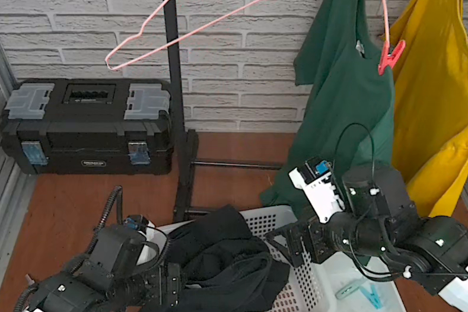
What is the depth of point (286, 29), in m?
1.032
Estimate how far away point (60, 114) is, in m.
1.023
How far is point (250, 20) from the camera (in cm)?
101.2
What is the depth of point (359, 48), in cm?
68.4
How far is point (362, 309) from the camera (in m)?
0.912
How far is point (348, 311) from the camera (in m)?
0.904
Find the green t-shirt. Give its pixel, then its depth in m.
(343, 88), 0.729 m
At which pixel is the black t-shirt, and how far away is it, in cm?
(217, 260), 88.5 cm
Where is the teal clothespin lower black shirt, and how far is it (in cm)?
(370, 291), 93.3 cm
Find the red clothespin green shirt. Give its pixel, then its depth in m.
(390, 58), 0.572 m
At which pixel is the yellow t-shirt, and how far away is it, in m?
(436, 117), 0.708 m
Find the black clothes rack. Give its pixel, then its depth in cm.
(188, 163), 111.5 cm
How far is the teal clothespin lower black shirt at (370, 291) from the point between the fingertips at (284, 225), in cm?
34.8
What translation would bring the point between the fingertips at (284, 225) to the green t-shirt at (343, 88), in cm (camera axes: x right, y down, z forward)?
10.1, -23.2, 0.7
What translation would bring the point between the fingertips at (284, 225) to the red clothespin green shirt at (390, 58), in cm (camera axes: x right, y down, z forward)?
11.6, -24.0, -15.0
